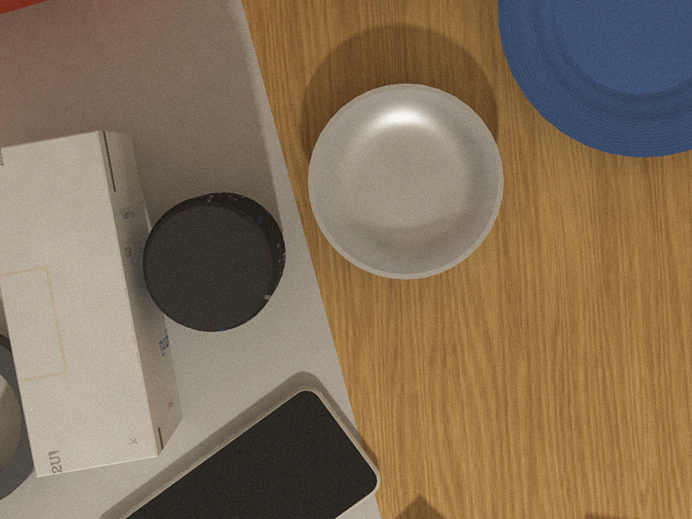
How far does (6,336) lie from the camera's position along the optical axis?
80.2cm

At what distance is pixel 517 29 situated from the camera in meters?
0.775

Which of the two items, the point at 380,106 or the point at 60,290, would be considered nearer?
the point at 60,290

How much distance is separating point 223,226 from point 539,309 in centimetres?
20.5

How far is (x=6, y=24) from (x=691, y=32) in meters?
0.388

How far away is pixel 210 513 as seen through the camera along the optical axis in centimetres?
80.1

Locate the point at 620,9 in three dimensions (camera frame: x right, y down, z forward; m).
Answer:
(0.155, -0.141, 0.784)

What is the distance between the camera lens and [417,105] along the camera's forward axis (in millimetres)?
780

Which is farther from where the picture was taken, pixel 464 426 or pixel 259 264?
pixel 464 426

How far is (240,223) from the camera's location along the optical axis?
2.301ft

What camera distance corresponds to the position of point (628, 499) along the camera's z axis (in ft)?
2.651

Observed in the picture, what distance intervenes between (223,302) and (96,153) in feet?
0.320

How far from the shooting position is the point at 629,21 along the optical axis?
0.784m

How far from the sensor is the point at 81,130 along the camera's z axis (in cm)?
79.4

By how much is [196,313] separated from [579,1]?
0.282 m

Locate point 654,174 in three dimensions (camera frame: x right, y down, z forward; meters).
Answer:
(0.176, -0.049, 0.794)
